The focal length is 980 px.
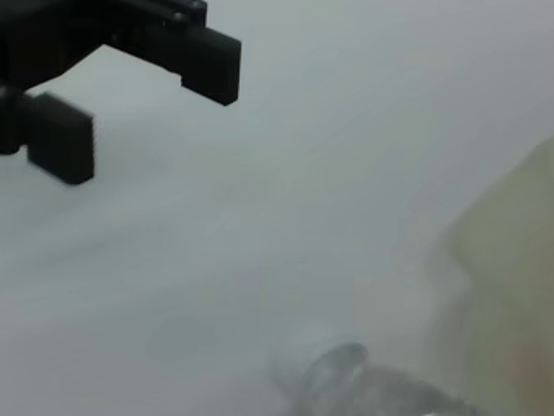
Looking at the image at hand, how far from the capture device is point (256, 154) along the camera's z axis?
0.520m

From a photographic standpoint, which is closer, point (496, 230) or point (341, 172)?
point (496, 230)

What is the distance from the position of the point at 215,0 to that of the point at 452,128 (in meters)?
0.203

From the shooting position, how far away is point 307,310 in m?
0.436

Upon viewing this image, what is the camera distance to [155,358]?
1.389 feet

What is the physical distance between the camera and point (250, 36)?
1.986ft

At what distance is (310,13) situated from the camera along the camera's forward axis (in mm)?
620

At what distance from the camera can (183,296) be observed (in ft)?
1.471

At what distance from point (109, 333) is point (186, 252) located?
0.188 ft

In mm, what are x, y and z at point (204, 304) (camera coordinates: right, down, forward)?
(-33, 43, 444)

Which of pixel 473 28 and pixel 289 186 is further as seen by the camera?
pixel 473 28

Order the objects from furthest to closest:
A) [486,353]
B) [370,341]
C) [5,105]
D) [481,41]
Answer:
[481,41] → [370,341] → [486,353] → [5,105]

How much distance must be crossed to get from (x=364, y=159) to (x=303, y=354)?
0.428ft

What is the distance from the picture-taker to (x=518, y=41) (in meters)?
0.573

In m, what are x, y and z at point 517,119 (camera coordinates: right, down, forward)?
(0.124, -0.046, 0.521)

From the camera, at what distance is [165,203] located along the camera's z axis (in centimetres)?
49.7

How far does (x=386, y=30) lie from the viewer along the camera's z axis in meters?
0.597

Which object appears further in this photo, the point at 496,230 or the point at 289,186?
the point at 289,186

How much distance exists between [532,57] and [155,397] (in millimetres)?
293

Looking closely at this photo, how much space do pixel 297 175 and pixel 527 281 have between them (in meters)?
0.145

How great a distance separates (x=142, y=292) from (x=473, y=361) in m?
0.148

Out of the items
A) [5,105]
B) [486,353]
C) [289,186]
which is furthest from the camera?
[289,186]

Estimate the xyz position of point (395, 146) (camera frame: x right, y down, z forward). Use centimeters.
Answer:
(6.1, -3.2, 51.4)
